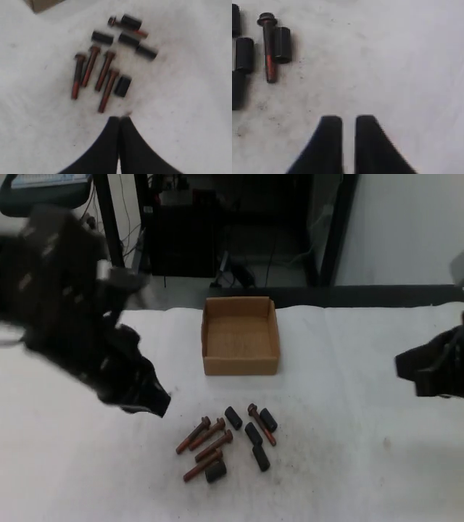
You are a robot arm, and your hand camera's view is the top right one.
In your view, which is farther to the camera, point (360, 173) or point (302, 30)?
point (302, 30)

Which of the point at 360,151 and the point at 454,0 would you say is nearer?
the point at 360,151

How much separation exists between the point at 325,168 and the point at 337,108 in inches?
10.22

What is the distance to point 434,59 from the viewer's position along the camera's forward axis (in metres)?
0.346

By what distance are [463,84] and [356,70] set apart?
98mm

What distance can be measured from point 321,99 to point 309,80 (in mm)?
23

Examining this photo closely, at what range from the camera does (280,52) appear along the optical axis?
1.176ft

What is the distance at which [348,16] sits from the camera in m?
0.379

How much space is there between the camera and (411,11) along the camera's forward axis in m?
0.368

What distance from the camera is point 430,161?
31.6 centimetres

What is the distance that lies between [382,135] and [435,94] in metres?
0.243

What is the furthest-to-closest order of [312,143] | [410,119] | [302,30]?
1. [302,30]
2. [410,119]
3. [312,143]

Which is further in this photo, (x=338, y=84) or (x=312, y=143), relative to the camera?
(x=338, y=84)

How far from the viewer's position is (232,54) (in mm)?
386

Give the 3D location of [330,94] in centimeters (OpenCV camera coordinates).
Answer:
(-1.6, 0.7, 35.2)

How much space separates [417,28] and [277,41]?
138 millimetres

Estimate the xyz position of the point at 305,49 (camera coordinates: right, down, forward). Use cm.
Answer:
(-4.3, -3.7, 37.4)

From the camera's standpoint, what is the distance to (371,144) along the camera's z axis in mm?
98

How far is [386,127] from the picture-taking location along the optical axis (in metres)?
0.332

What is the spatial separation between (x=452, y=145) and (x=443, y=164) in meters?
0.017

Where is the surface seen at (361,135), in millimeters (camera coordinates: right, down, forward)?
(4, 13, 103)

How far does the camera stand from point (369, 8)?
37.8 centimetres

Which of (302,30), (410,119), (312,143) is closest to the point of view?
(312,143)
